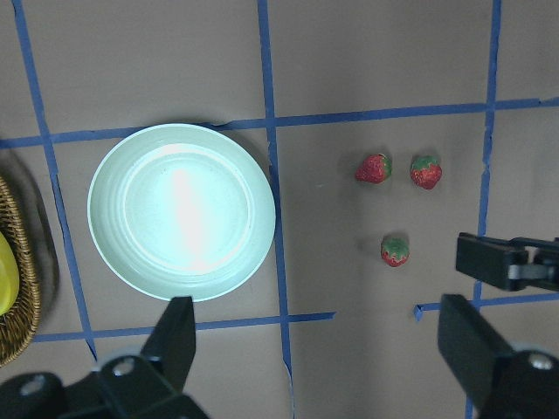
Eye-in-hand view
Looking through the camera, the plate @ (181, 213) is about 45.1 centimetres away.
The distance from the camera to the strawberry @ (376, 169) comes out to 42.6 centimetres.
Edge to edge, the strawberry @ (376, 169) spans 3.3 centimetres.
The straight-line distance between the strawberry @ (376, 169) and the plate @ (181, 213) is 21.6 centimetres.
